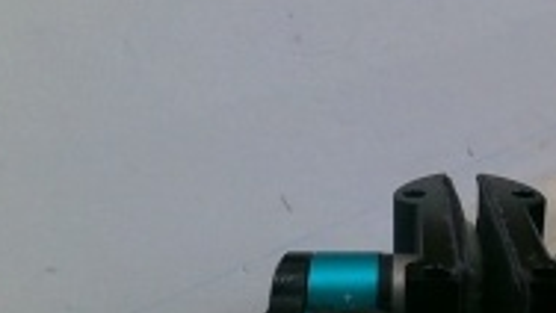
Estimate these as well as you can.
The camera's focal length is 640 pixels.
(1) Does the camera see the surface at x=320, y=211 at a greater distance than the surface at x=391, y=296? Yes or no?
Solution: Yes.
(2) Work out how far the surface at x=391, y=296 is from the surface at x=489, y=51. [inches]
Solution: Around 7 inches.
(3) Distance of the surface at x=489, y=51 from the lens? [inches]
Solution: Around 9 inches.
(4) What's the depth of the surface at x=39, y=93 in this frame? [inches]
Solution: Around 8 inches.
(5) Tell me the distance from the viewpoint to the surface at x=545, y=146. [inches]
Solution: Around 8 inches.
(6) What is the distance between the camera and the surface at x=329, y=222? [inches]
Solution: Around 7 inches.
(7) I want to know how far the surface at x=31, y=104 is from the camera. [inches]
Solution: Around 8 inches.
